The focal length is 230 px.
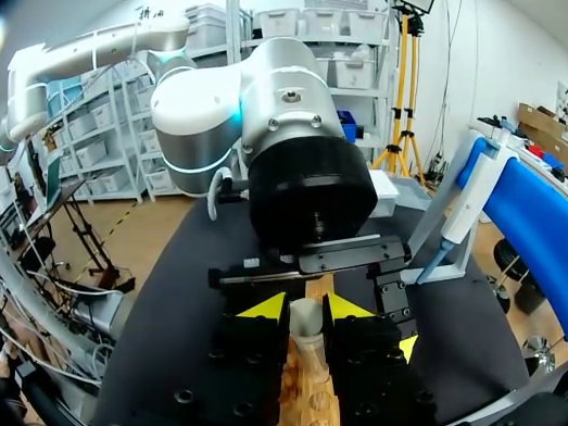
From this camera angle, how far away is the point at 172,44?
381 millimetres

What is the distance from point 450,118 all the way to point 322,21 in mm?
1722

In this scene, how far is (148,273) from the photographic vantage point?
1423 mm

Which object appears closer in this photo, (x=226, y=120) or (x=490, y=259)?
(x=226, y=120)

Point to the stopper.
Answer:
[305,318]

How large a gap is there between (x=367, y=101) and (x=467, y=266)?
2034mm

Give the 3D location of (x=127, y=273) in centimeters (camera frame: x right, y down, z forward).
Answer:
(-120.7, 45.1, 140.9)

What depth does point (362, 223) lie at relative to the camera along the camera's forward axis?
13.2cm

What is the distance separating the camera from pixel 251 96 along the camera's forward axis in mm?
200

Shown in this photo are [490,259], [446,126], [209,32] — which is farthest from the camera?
[446,126]

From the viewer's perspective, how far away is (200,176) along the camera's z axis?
28.1 cm

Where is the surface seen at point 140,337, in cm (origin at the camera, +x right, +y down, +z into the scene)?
(-25.3, 21.0, 29.4)

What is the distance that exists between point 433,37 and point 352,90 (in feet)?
4.260

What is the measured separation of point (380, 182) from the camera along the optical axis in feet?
1.706

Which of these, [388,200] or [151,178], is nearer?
[388,200]

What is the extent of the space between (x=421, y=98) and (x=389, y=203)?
2080 millimetres

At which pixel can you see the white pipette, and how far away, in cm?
(454,220), 19.0 cm

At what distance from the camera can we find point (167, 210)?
81.84 inches

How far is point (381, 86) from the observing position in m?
1.712
